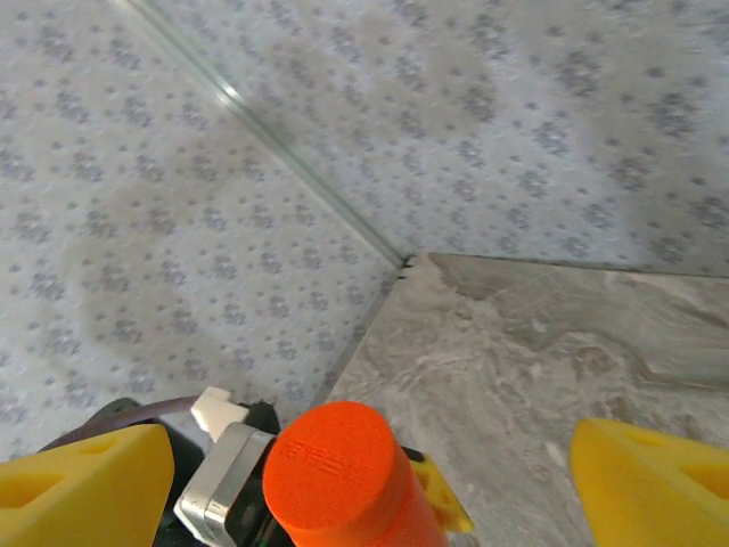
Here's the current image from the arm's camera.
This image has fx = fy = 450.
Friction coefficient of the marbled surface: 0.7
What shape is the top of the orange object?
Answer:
Round
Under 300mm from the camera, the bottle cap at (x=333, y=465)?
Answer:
Yes
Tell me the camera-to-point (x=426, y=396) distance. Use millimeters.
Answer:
690mm
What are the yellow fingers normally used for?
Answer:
Gripping objects
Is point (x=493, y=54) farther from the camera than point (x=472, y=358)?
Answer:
No
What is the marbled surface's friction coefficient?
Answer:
0.7
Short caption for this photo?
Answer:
Orange-capped object between yellow gripper fingers
